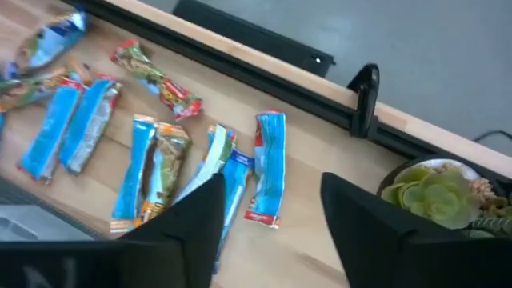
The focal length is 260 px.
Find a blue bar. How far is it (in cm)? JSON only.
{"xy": [270, 164], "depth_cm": 26.9}
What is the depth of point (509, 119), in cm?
100.7
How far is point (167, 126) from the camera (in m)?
0.294
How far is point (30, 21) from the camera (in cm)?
35.0
